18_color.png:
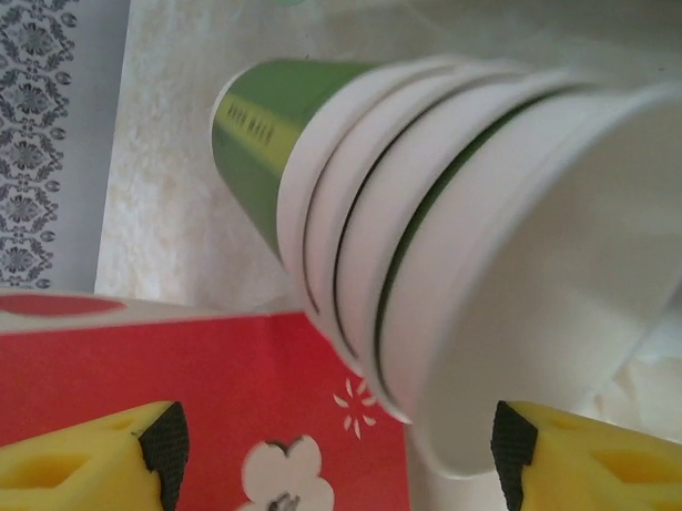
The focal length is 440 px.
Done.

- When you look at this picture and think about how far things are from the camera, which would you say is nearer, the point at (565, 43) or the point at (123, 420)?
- The point at (123, 420)
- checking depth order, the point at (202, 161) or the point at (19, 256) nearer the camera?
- The point at (202, 161)
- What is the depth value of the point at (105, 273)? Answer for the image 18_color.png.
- 0.476m
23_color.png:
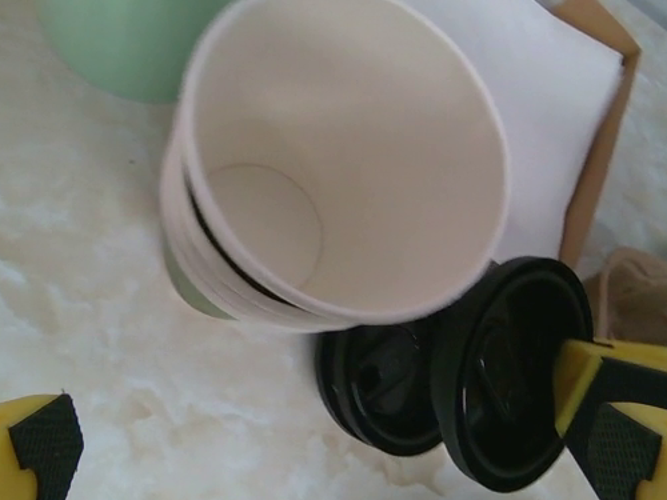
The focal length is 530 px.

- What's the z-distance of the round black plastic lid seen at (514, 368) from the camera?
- 0.222m
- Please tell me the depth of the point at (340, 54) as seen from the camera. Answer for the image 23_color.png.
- 0.155m
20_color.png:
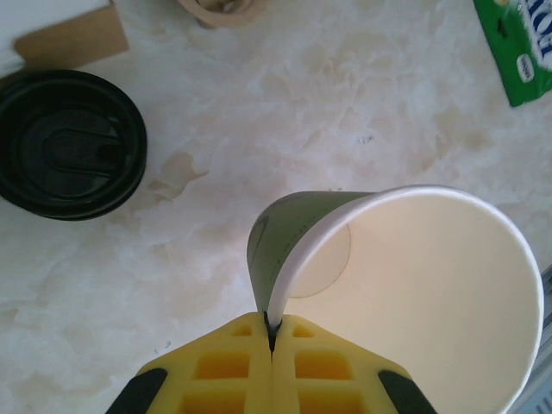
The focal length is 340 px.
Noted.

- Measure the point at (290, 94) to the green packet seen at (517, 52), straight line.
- 0.224m
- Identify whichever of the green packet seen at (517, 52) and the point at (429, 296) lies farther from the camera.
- The green packet seen at (517, 52)
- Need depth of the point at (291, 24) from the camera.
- 0.279m
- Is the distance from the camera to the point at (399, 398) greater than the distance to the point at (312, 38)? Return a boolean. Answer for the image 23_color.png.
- True
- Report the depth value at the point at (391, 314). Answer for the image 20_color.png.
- 0.152m
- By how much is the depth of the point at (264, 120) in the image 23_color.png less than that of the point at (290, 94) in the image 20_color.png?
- 0.083m
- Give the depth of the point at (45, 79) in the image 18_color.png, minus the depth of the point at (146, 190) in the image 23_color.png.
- 0.203m
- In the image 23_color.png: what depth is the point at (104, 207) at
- 0.248m
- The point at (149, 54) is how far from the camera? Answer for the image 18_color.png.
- 0.401m
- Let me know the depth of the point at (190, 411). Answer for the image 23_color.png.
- 0.246m
